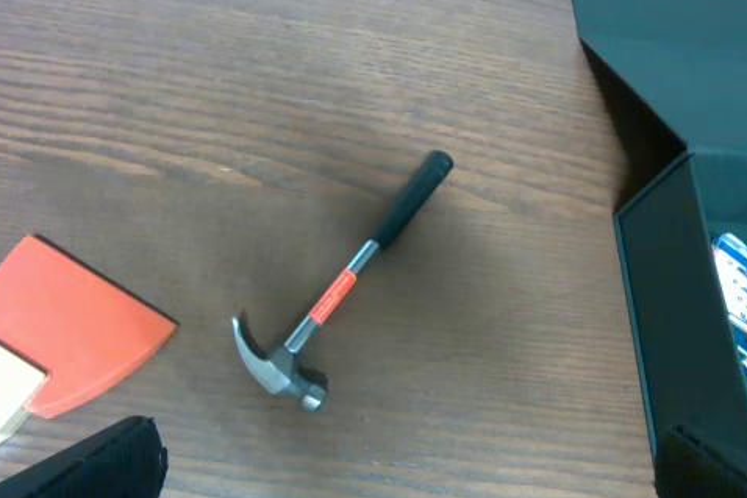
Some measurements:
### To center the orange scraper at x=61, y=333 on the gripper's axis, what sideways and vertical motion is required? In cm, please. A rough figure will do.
It's 18 centimeters to the left and 7 centimeters down.

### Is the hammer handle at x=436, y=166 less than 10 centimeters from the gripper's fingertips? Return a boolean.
false

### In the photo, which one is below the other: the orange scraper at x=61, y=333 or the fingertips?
The fingertips appear below the orange scraper at x=61, y=333 in the photo.

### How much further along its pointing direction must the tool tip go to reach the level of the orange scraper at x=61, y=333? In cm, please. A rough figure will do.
Something like 15 centimeters.

